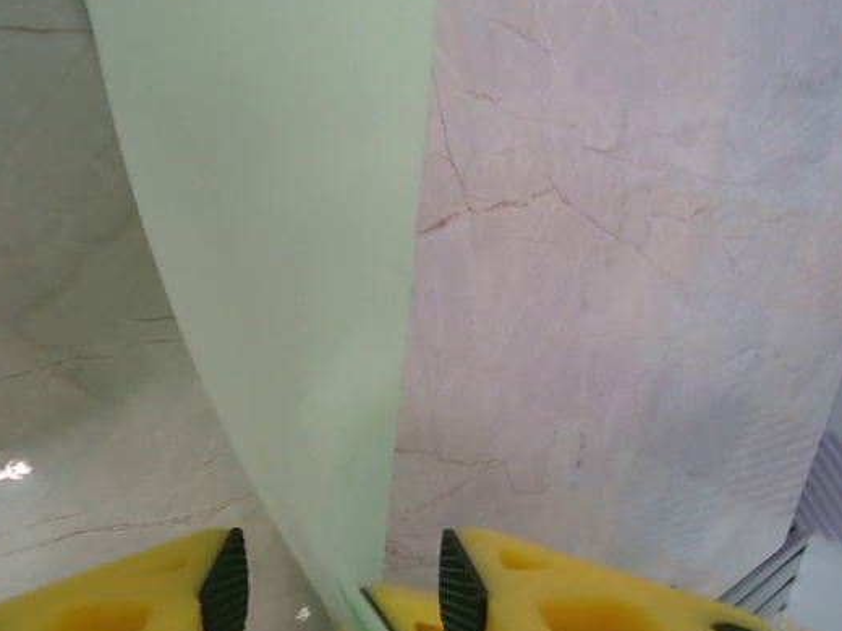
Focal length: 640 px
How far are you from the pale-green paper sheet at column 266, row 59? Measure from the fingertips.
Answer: about 8.6 cm
